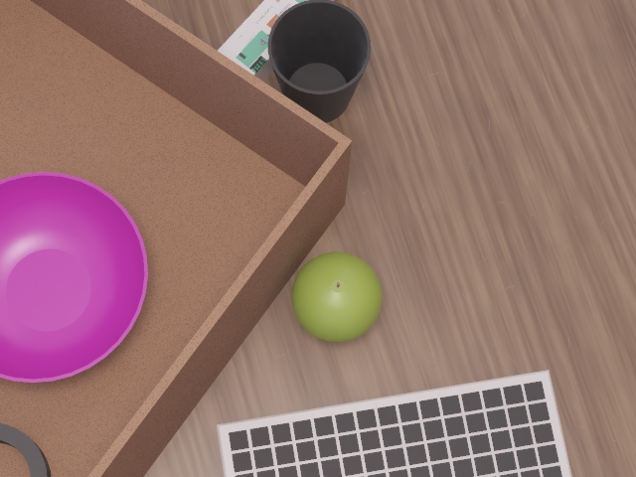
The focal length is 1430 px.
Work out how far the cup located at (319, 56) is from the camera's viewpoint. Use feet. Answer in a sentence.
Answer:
Measured from the camera, the cup located at (319, 56) is 4.5 feet away.
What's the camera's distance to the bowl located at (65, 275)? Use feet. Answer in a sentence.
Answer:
The bowl located at (65, 275) has a depth from the camera of 4.3 feet.
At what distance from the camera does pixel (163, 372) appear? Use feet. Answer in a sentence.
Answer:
The camera sees pixel (163, 372) at a depth of 4.2 feet.
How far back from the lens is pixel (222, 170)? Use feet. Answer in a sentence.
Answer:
Pixel (222, 170) is at a depth of 4.4 feet.
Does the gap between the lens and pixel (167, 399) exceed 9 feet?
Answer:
No.
